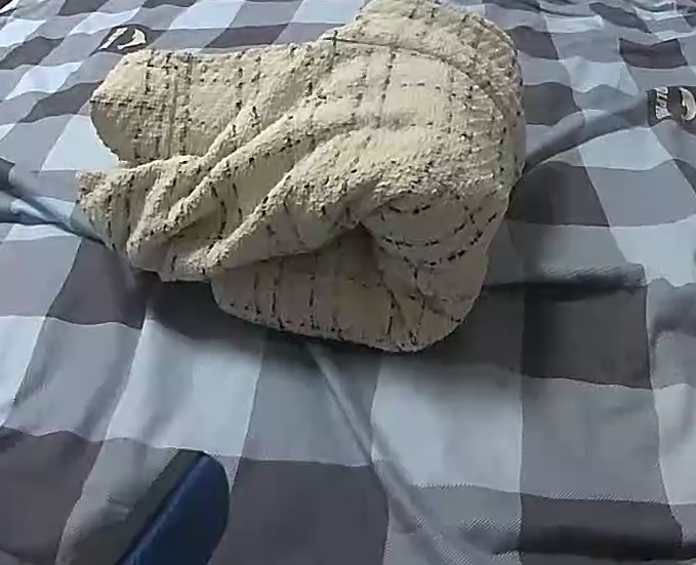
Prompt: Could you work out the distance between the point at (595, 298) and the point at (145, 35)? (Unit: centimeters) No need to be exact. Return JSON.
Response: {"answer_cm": 61}

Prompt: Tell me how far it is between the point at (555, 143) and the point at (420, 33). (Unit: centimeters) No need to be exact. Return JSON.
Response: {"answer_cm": 19}

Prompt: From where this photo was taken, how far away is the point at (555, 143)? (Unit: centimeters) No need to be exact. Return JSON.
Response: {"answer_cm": 49}

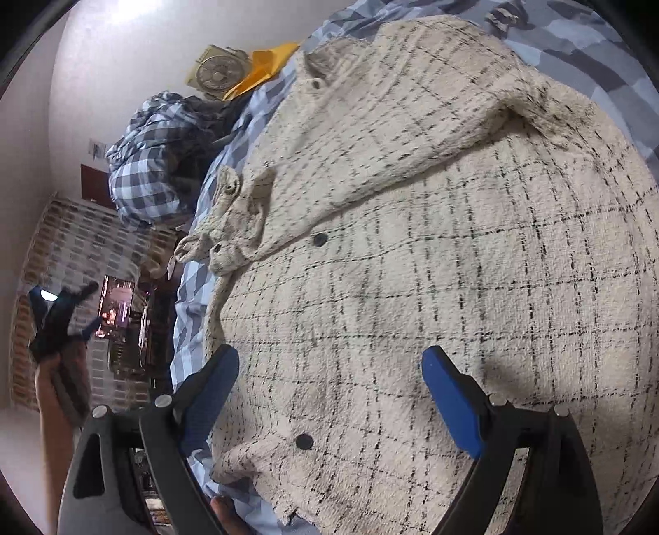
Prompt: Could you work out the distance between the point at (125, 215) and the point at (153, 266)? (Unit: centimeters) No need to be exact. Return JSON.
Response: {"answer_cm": 131}

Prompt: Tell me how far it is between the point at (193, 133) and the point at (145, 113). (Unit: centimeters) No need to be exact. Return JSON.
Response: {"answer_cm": 38}

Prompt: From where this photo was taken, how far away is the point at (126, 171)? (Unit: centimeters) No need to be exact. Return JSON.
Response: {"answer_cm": 101}

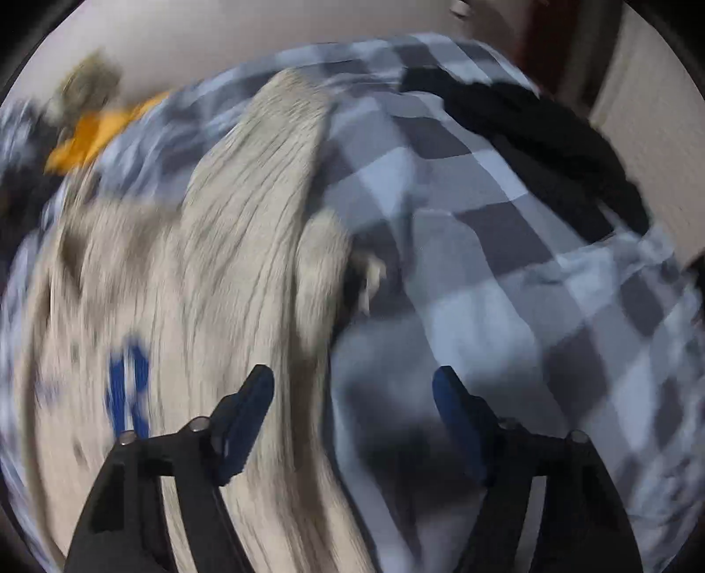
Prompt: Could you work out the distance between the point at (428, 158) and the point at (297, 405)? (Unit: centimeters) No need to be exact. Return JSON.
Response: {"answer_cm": 20}

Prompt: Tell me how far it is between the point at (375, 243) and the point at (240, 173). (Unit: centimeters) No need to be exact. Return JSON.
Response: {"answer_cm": 13}

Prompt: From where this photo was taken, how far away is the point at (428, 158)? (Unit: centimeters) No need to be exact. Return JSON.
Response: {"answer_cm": 20}

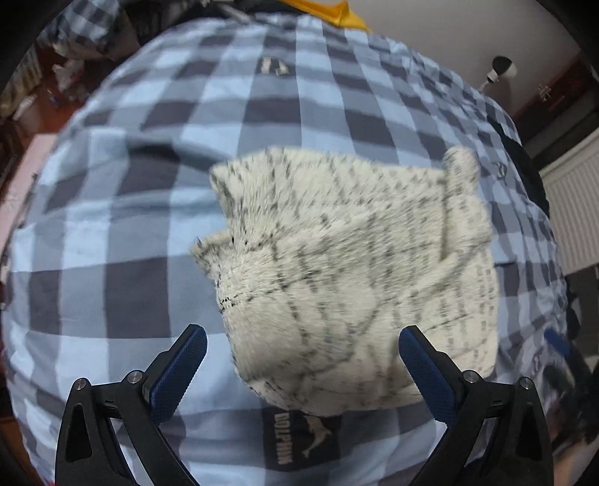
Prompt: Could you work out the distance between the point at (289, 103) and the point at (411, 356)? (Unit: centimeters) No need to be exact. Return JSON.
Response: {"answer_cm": 35}

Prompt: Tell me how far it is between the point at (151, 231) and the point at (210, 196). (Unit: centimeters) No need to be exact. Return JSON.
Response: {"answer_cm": 7}

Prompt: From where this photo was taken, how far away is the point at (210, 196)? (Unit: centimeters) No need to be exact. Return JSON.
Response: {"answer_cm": 21}

